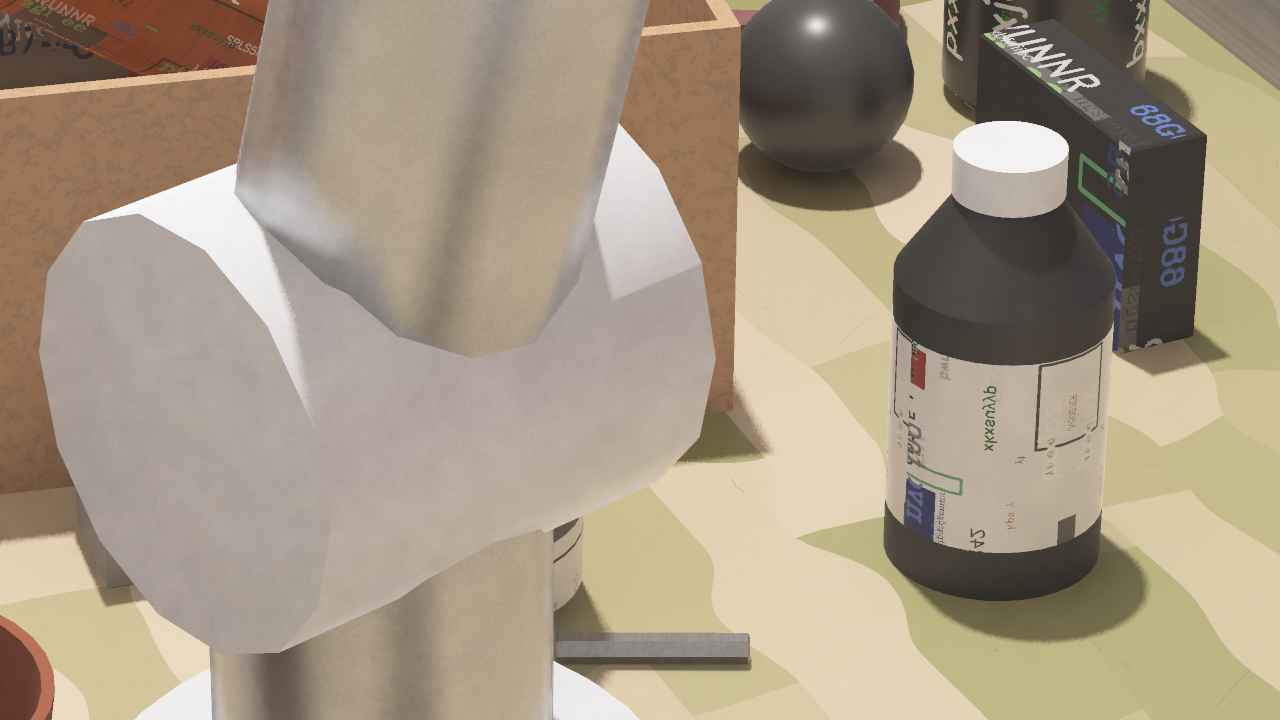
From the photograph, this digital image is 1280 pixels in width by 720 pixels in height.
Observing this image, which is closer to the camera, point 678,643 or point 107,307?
point 107,307

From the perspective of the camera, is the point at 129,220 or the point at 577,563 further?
the point at 577,563

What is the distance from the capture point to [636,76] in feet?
4.72

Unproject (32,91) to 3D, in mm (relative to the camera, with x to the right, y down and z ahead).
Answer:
(-160, -71, 1399)

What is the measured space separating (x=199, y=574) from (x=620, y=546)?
255mm

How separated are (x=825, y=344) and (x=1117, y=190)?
0.316 ft

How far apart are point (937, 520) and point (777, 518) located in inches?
2.33

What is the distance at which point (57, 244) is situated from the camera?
1419mm

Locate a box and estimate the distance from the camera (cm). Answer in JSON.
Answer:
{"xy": [1110, 168], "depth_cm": 150.6}

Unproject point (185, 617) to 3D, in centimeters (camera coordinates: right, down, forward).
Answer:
(-10.3, 5.8, 120.4)

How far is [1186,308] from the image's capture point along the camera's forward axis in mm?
1530

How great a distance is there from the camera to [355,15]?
110.9cm

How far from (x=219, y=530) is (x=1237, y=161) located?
0.54m

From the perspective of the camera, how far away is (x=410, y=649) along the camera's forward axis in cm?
120.7

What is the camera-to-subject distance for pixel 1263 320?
60.87 inches

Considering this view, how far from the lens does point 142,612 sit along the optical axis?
1.40 metres

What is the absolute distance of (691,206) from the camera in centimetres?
146.1
